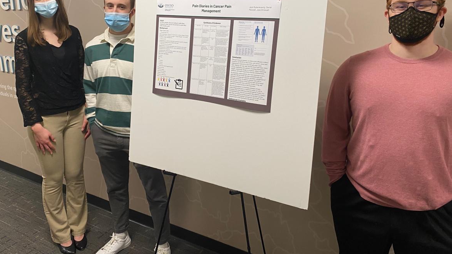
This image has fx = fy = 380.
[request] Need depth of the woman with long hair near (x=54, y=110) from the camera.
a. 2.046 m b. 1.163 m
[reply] a
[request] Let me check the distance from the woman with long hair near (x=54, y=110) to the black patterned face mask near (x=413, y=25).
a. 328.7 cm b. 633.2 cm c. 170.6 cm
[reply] c
